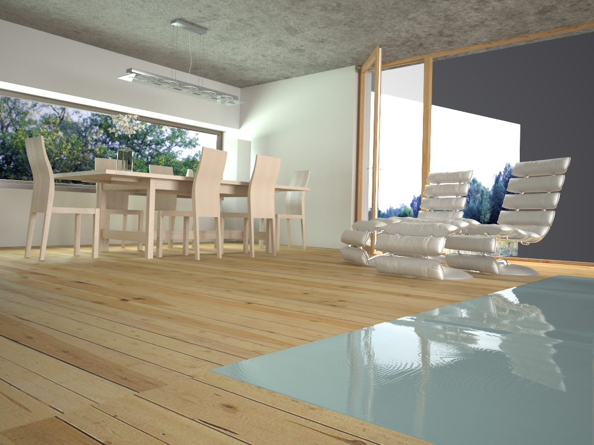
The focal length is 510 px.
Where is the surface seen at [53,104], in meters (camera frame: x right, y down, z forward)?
(-3.01, -1.28, 6.36)

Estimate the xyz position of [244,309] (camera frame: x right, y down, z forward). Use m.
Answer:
(-0.23, 0.45, 2.25)

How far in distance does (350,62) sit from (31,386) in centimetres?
615

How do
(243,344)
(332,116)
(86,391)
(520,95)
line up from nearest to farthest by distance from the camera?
1. (86,391)
2. (243,344)
3. (520,95)
4. (332,116)

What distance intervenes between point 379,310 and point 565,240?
380 centimetres

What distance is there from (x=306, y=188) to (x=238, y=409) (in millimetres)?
4923

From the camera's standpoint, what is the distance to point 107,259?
444 cm

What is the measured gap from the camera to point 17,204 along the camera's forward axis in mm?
5668

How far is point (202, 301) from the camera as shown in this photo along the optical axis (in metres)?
2.41

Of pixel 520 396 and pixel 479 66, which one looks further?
pixel 479 66

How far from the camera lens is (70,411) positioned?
1050 mm

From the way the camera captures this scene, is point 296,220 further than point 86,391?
Yes

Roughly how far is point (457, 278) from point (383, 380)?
8.21 feet

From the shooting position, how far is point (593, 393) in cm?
125

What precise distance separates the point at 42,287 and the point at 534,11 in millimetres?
4839

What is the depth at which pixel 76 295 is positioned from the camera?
2499 mm

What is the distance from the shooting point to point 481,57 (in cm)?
589

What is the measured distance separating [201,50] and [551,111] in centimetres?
410

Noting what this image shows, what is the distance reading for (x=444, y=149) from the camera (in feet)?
20.1

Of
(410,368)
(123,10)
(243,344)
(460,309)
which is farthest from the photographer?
(123,10)

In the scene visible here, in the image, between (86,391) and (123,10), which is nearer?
(86,391)

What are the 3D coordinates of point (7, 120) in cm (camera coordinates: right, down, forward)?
(-337, -101, 599)

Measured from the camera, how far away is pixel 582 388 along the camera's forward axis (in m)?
1.28
